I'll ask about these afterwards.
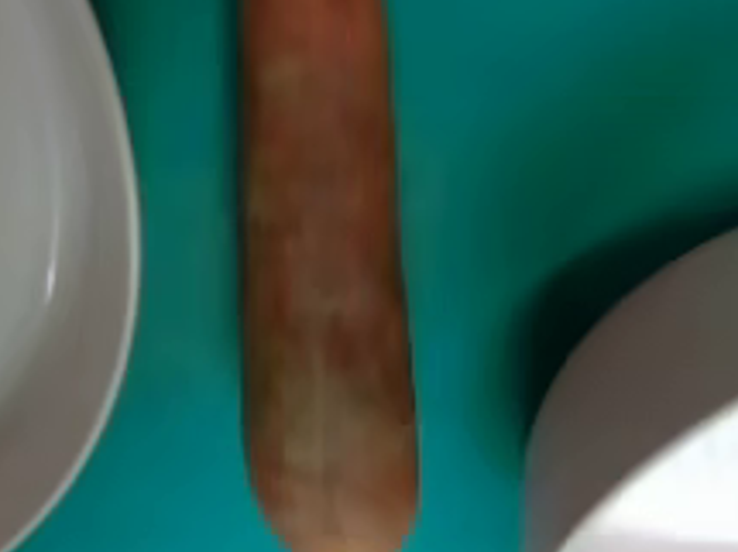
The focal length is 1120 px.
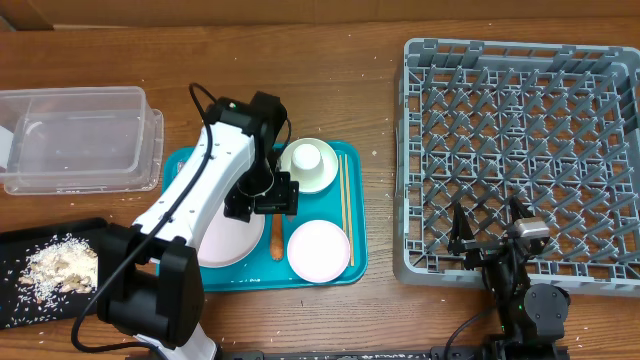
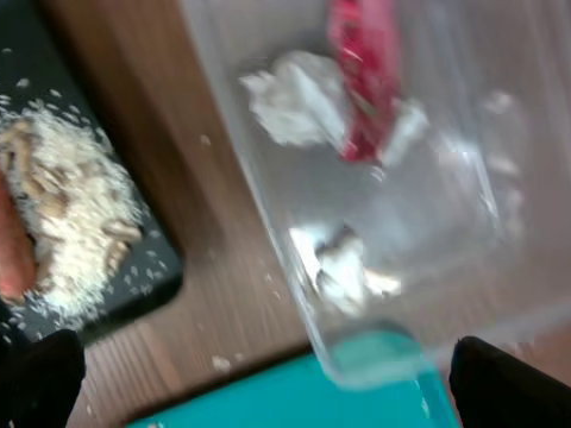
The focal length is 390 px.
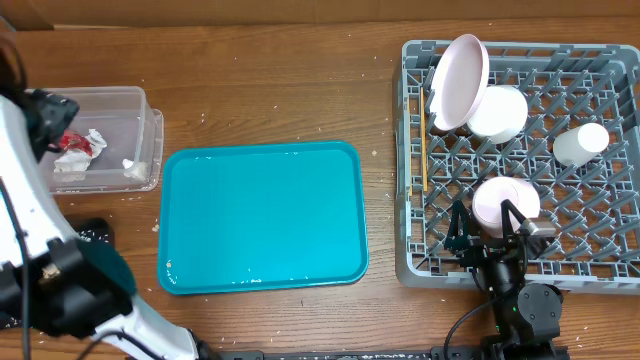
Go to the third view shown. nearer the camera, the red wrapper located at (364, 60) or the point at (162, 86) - the red wrapper located at (364, 60)
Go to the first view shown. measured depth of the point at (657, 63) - 161 millimetres
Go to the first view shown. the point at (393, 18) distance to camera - 154 millimetres
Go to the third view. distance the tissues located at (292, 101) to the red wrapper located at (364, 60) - 53 millimetres
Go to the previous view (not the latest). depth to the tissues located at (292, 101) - 264 millimetres
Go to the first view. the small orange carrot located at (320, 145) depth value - 141 millimetres
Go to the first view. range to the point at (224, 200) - 166 millimetres
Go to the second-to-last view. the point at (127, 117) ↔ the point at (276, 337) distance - 216 millimetres
